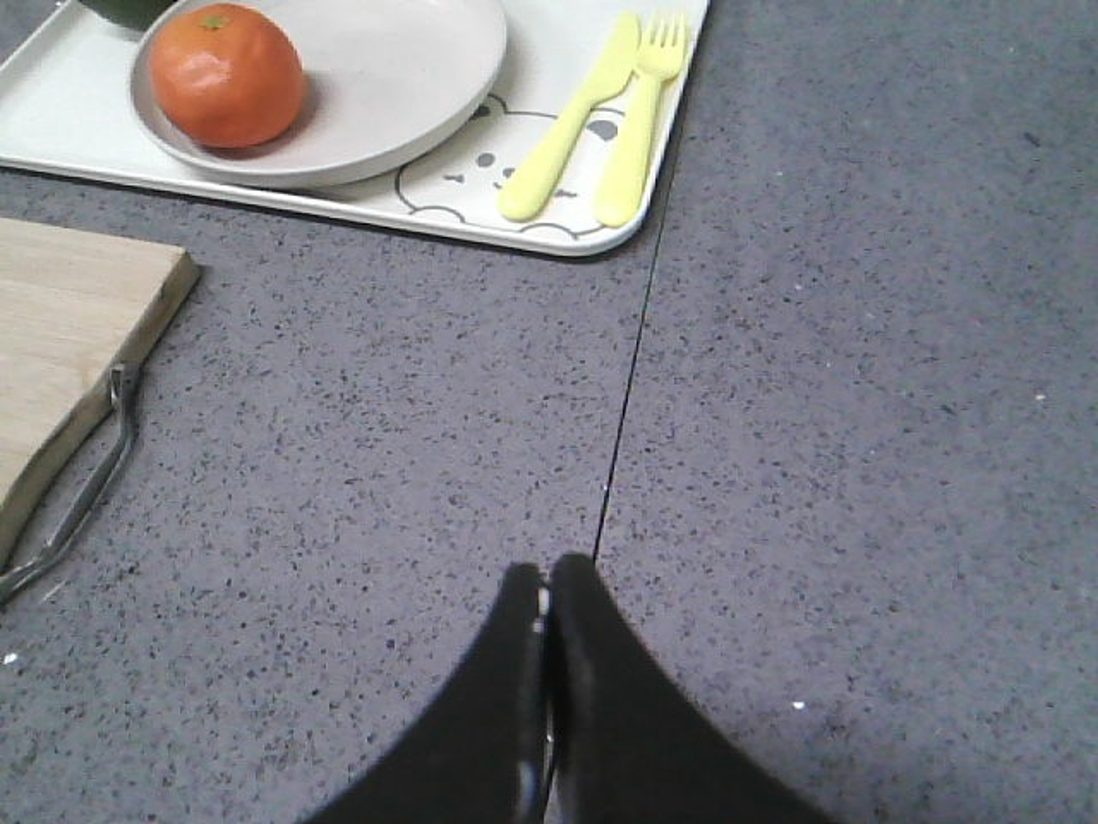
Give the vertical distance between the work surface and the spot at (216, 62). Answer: Approx. 0.056 m
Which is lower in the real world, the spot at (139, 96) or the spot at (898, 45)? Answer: The spot at (898, 45)
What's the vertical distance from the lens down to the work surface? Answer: Approx. 0.284 m
